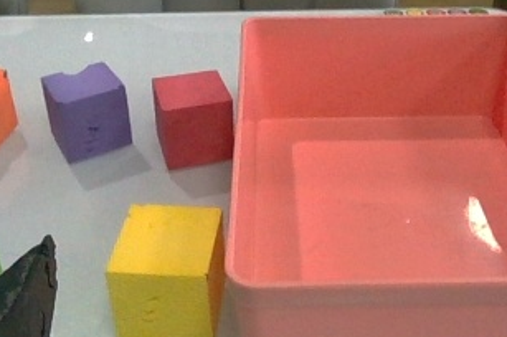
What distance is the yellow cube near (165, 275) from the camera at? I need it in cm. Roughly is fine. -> Approximately 38 cm.
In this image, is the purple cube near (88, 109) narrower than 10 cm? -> Yes.
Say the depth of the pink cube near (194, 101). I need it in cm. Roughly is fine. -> Approximately 55 cm.
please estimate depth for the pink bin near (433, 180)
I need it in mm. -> Approximately 549 mm.
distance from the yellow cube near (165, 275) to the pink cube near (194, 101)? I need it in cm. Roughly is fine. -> Approximately 20 cm.
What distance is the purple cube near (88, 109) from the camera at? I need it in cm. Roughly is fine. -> Approximately 56 cm.
